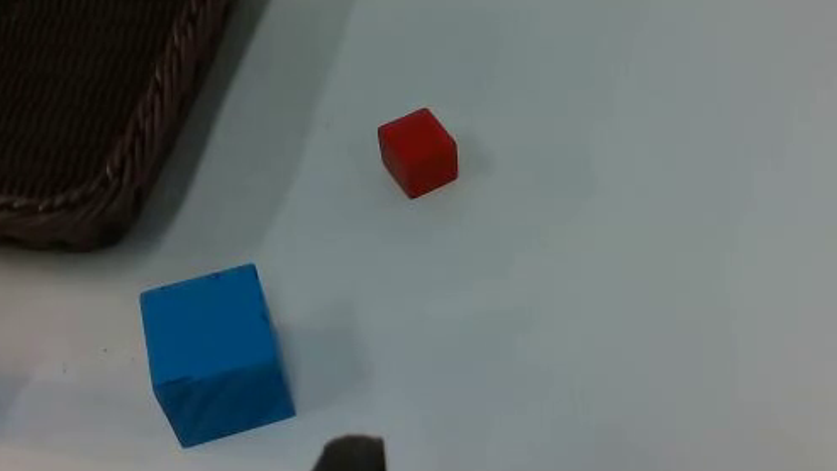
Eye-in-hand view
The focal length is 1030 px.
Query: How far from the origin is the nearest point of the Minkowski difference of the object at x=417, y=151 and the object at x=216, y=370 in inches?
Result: 4 in
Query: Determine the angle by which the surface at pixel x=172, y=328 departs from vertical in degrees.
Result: 89°
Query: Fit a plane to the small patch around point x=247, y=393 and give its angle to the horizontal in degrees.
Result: 88°
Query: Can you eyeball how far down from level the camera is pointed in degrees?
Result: 50°
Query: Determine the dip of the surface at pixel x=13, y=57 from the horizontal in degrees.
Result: 0°
